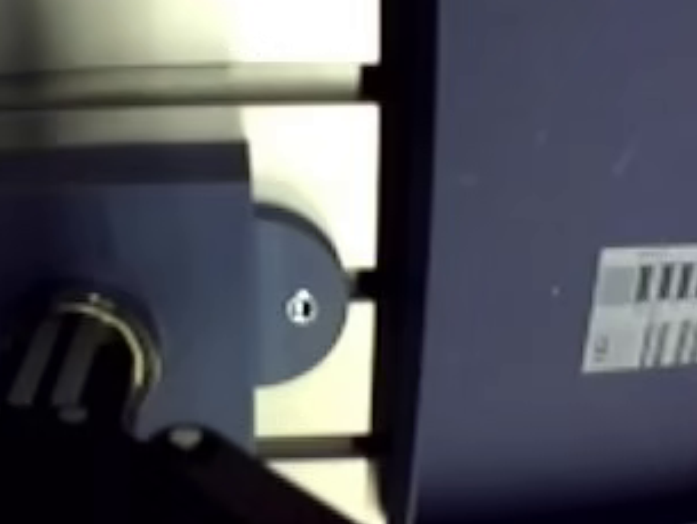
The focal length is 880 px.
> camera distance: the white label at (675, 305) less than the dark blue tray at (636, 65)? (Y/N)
N
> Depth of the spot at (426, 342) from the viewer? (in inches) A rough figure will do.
7 inches
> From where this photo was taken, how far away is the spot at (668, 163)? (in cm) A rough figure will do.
20 centimeters
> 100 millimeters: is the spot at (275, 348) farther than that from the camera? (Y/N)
Y
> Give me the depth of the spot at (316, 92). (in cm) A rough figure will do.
19 centimeters
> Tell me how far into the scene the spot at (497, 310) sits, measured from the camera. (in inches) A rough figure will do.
8 inches
